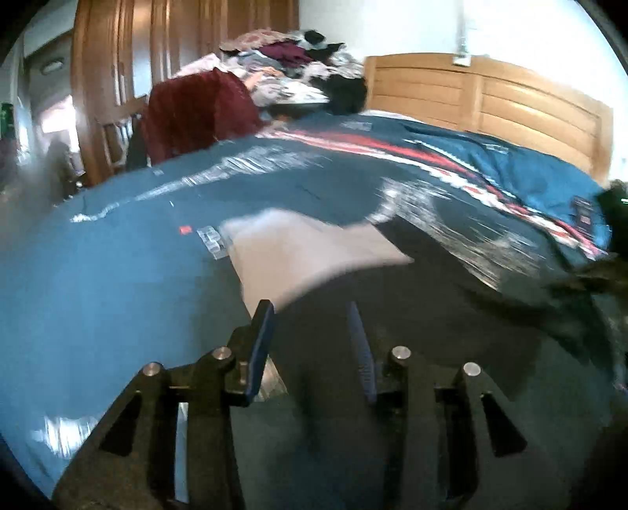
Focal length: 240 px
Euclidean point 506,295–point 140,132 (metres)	1.613
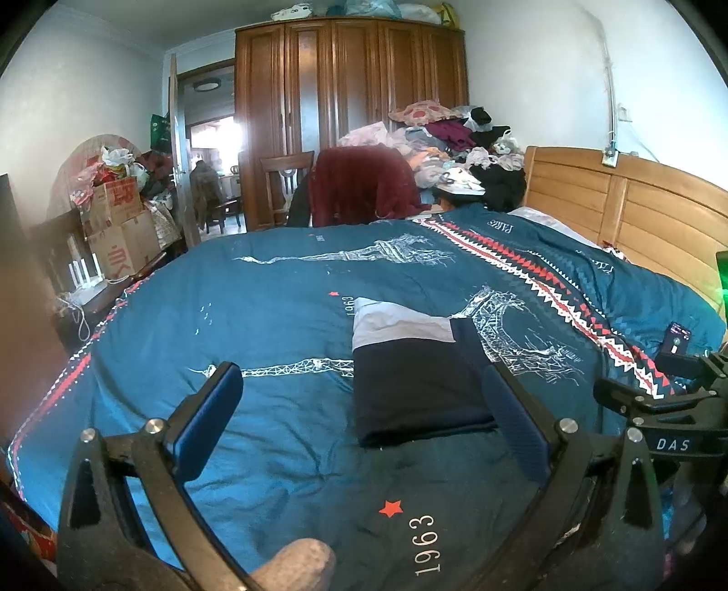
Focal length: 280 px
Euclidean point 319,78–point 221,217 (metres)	2.495
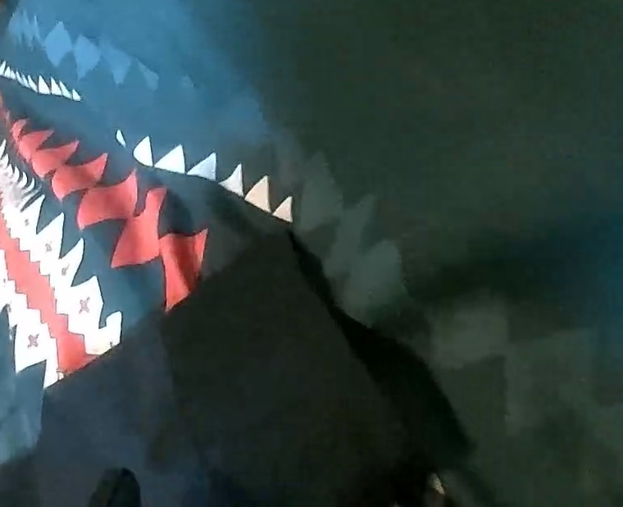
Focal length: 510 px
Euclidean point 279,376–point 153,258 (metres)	0.076
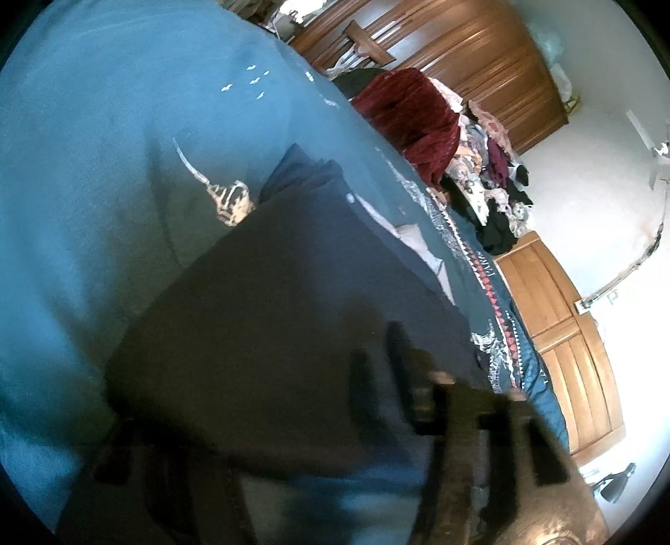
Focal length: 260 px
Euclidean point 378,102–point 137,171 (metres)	1.378
